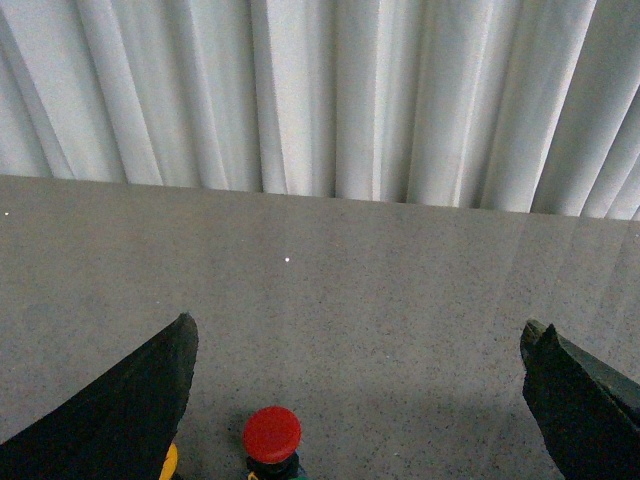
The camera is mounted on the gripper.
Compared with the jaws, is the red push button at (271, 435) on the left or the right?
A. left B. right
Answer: A. left
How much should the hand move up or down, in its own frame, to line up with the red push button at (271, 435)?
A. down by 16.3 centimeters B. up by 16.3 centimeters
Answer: A. down by 16.3 centimeters
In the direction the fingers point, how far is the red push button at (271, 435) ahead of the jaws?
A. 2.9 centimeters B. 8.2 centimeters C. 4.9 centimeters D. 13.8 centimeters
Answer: B. 8.2 centimeters
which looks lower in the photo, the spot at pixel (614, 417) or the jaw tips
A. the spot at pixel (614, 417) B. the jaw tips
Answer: A. the spot at pixel (614, 417)
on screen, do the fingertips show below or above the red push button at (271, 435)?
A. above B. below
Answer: A. above
